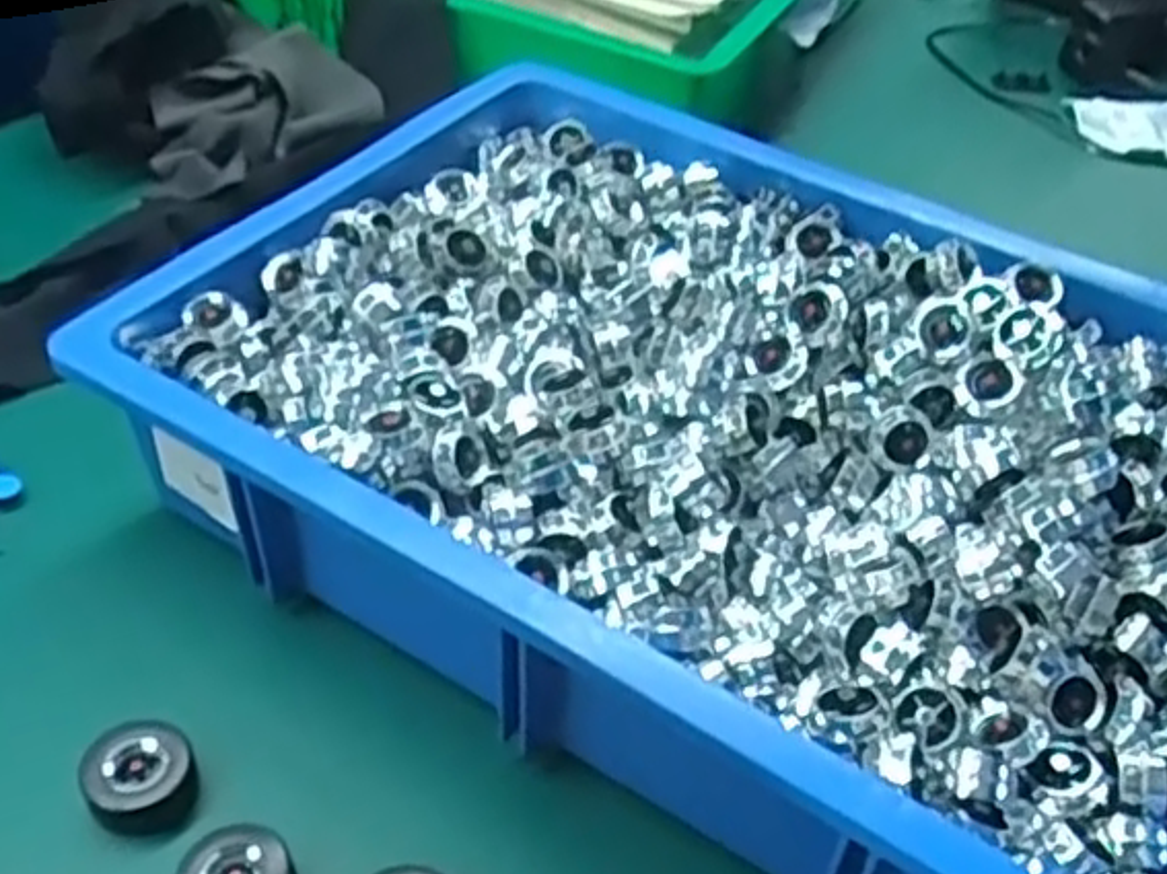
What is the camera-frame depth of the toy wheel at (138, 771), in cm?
44.8
